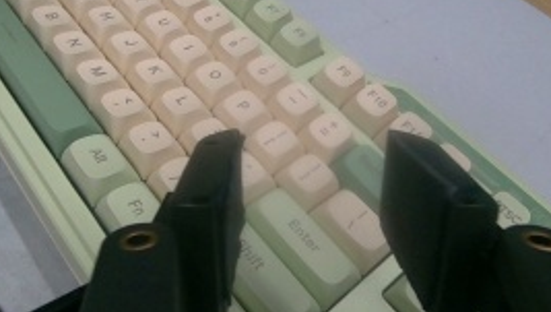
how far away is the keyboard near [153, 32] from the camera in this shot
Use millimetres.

About 190 millimetres.

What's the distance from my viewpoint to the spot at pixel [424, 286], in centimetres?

About 8.2 centimetres.

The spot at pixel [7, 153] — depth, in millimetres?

About 156 millimetres.

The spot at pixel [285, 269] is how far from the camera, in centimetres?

About 13.5 centimetres.

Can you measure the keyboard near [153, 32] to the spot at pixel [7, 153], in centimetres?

About 7.5 centimetres.

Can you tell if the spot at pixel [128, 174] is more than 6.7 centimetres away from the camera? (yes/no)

Yes.

